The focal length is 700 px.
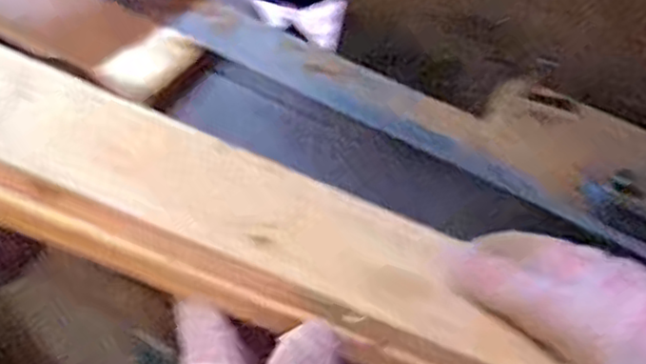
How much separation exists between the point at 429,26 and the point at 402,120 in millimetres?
112

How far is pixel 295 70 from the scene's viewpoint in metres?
0.603

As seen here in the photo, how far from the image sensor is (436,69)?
673 millimetres

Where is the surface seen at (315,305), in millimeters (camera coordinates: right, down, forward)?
(-5, 63, 360)

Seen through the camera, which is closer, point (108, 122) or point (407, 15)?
point (108, 122)

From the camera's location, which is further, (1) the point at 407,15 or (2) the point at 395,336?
(1) the point at 407,15

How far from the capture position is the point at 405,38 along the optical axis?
66.8cm

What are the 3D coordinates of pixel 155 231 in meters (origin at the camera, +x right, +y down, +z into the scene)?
(-0.086, 0.025, 0.349)

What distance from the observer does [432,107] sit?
1.968 feet

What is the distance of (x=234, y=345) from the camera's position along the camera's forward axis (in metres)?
0.359

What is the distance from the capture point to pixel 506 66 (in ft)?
2.122

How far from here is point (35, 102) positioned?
35.8 cm

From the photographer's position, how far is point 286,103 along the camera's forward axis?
0.601 metres

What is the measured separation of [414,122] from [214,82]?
17.5 centimetres

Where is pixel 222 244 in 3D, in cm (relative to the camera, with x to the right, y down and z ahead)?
(-5.2, 3.2, 35.5)

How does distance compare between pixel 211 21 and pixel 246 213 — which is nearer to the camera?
pixel 246 213

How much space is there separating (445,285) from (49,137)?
8.88 inches

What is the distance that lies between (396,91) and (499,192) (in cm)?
12.2

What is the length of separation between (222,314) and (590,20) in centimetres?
40.4

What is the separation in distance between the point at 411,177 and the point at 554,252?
184 mm

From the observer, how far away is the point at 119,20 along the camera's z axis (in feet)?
1.927
